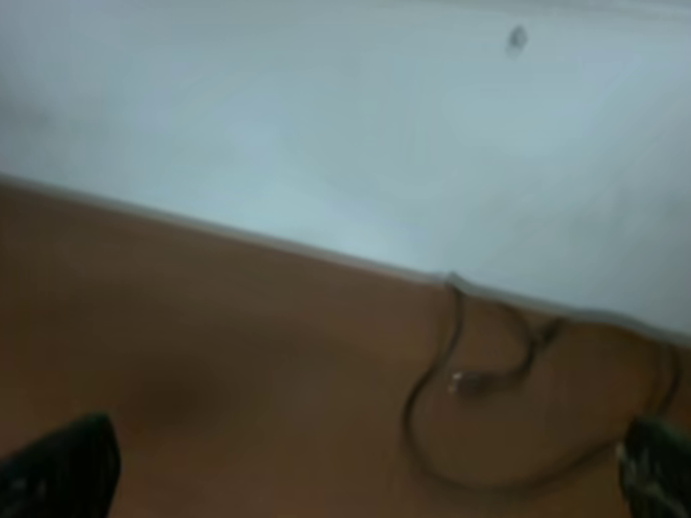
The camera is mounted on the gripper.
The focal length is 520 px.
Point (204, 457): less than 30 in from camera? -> Yep.
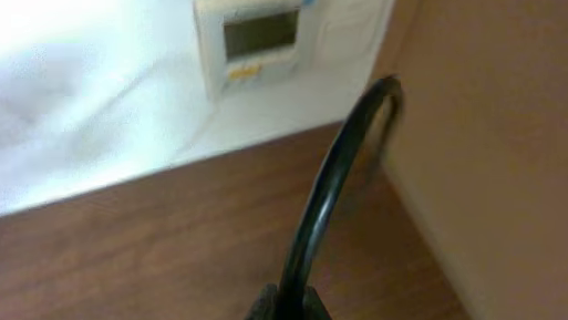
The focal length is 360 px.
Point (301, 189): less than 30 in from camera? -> Yep.
